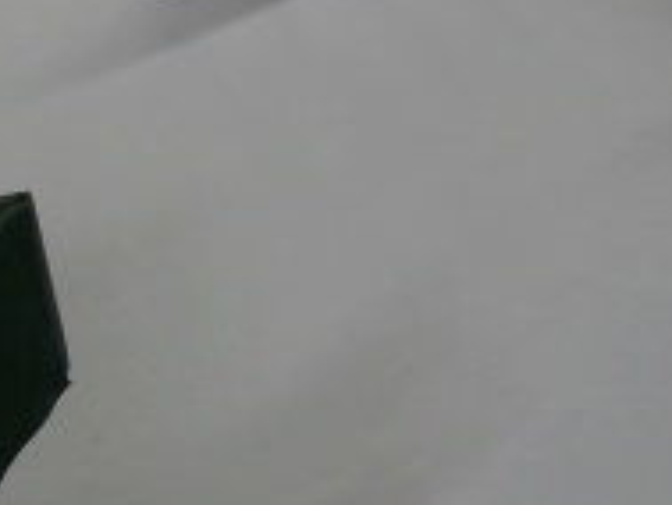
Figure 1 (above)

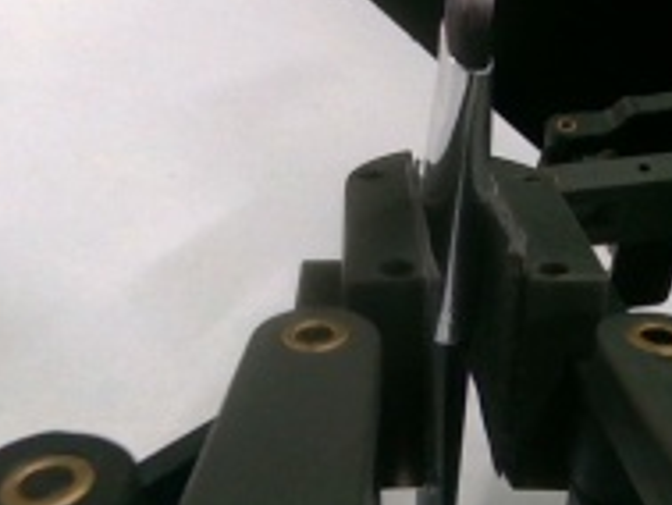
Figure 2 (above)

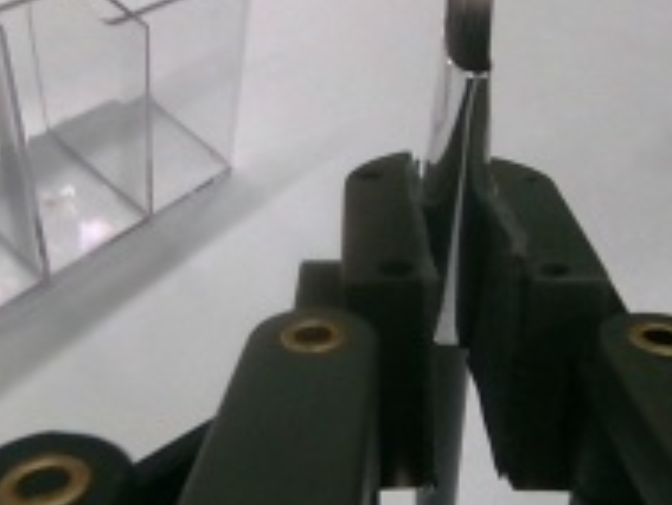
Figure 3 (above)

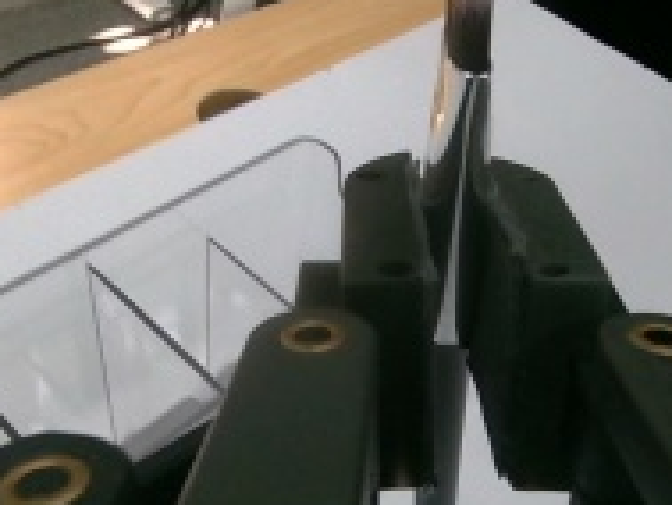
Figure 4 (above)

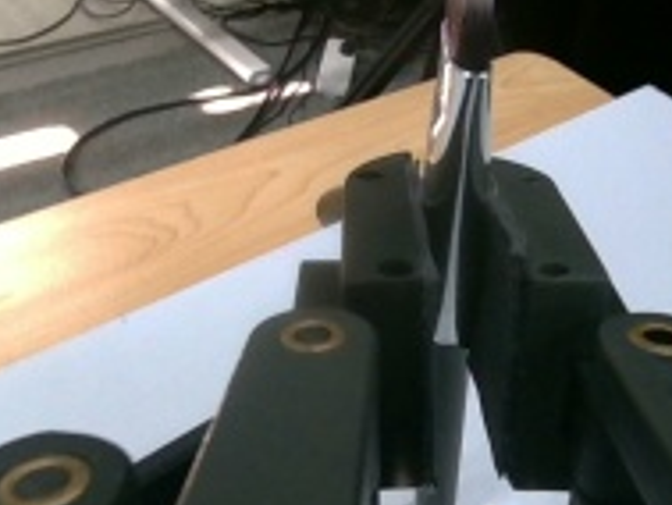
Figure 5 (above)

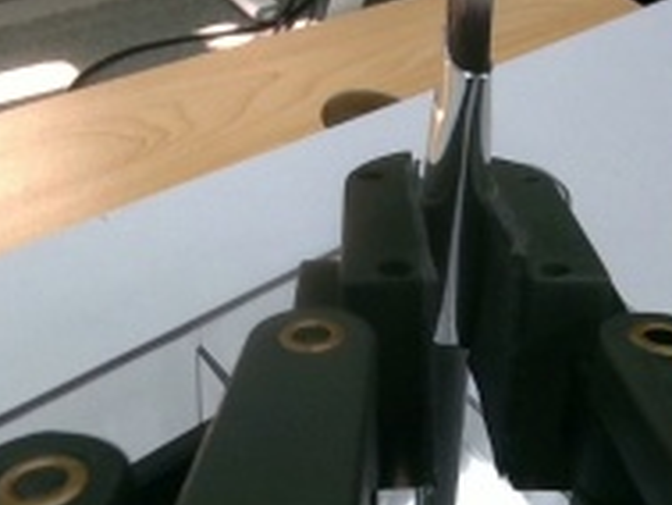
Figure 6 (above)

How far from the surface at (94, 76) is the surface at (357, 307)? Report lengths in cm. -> roughly 148.4 cm
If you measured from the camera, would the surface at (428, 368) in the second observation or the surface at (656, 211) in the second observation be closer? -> the surface at (428, 368) in the second observation
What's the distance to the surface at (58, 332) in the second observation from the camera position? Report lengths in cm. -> roughly 22.8 cm
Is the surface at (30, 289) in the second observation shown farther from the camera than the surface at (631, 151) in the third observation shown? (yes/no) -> no
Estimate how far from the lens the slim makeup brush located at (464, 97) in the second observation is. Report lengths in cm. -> roughly 9.4 cm
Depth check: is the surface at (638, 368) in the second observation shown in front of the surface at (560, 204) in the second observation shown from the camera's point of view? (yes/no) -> yes
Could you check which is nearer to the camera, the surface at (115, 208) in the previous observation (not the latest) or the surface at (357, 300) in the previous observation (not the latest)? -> the surface at (357, 300) in the previous observation (not the latest)
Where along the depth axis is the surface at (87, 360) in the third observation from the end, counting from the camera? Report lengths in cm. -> roughly 23.3 cm
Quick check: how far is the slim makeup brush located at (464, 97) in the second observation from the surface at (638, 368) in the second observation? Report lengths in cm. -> roughly 3.9 cm
